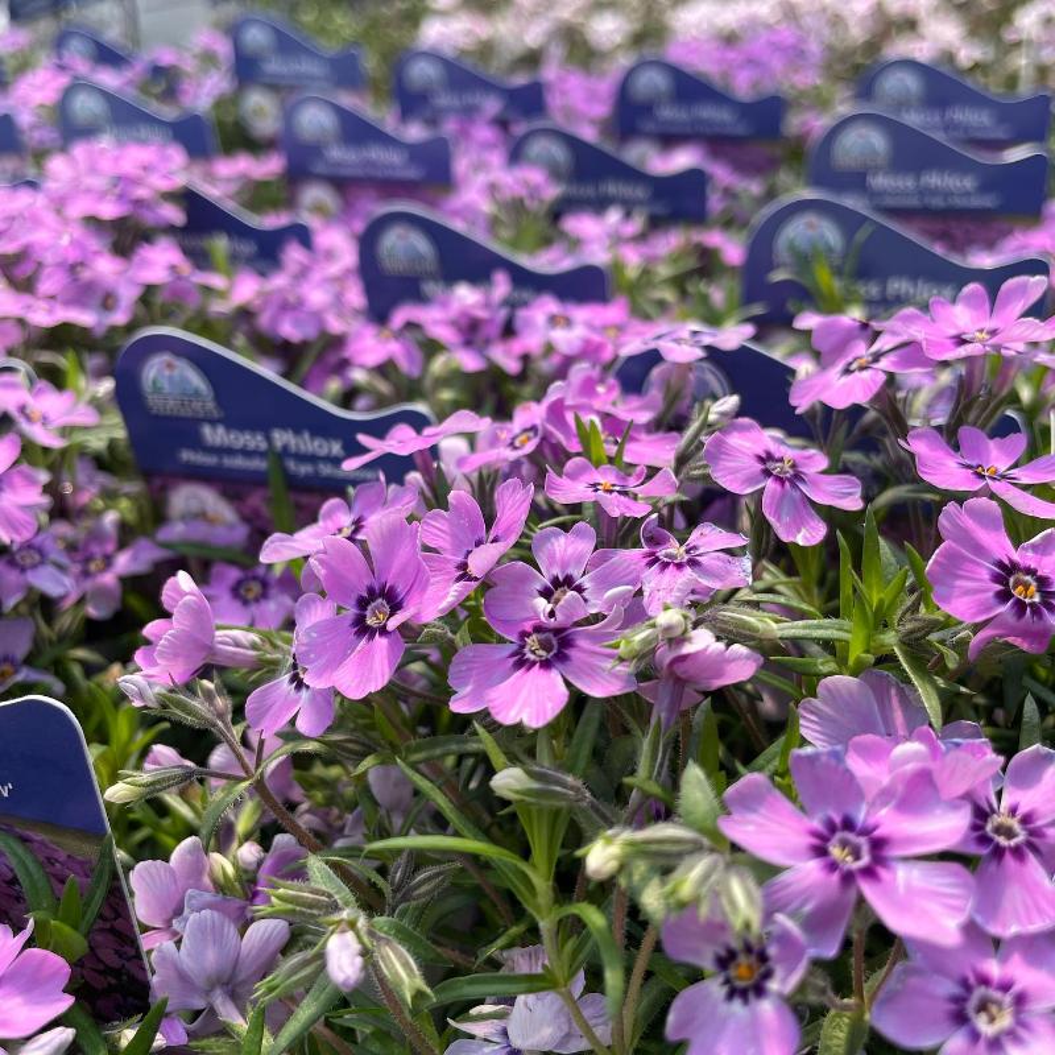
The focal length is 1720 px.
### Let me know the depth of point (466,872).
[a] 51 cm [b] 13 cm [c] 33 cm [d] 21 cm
[d]

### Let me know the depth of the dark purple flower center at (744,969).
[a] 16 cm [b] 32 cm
[a]

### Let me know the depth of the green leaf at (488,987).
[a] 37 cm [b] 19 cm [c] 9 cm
[b]

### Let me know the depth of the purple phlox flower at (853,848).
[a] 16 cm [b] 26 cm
[a]

